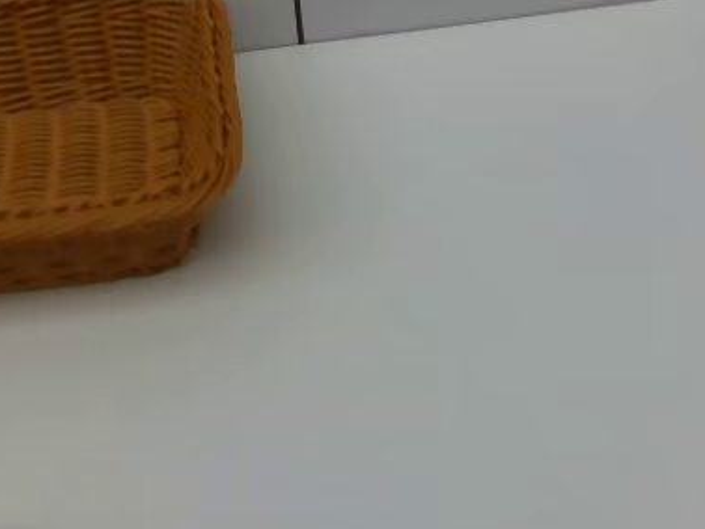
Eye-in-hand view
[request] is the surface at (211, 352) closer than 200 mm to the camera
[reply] no
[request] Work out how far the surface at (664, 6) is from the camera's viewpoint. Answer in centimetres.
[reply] roughly 70.0 cm
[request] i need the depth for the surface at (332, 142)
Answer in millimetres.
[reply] roughly 620 mm
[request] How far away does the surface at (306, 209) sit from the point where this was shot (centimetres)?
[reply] roughly 57.9 cm
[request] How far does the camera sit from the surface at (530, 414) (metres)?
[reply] roughly 0.472 m
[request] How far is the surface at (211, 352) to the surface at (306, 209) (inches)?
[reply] roughly 4.2 in
